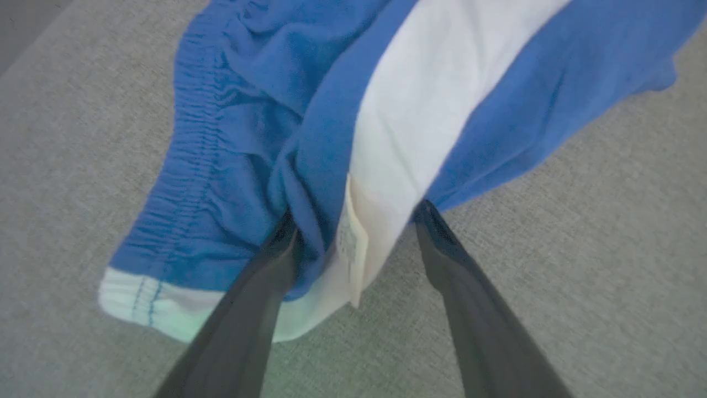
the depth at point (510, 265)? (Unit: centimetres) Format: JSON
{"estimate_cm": 11.3}
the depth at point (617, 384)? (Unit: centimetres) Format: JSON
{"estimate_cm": 10.6}
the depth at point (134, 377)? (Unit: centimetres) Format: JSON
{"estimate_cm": 11.1}
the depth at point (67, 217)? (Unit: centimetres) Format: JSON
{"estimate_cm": 12.5}
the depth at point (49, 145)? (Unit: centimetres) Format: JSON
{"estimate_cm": 13.5}
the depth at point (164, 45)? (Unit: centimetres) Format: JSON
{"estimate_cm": 14.1}
